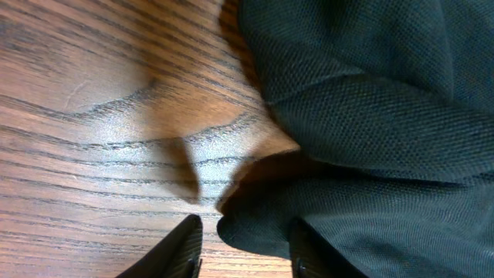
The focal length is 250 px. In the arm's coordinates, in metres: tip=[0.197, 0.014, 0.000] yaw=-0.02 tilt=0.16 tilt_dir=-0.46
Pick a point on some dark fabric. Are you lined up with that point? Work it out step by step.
Dark fabric: at (374, 66)
Where the gripper would land: (244, 222)
Gap right in the image ~ 0.039 m
Gap up in the image ~ 0.059 m
Image right, in the arm's axes = (cos(yaw), sin(yaw)) = (cos(-0.02), sin(-0.02)) = (1.000, -0.020)
Image up, in the arm's axes = (-sin(yaw), cos(yaw)) = (0.020, 1.000)
Move = gap right * image right + gap up * image up = 0.039 * (1.000, -0.020) + 0.059 * (0.020, 1.000) = (0.040, 0.058) m
Goal = tip + move = (0.197, 0.014) + (0.040, 0.058) = (0.237, 0.072) m
Length of the move = sqrt(0.040**2 + 0.058**2) = 0.070 m
Lined up (within 0.02 m)? 0.070 >= 0.02, so no
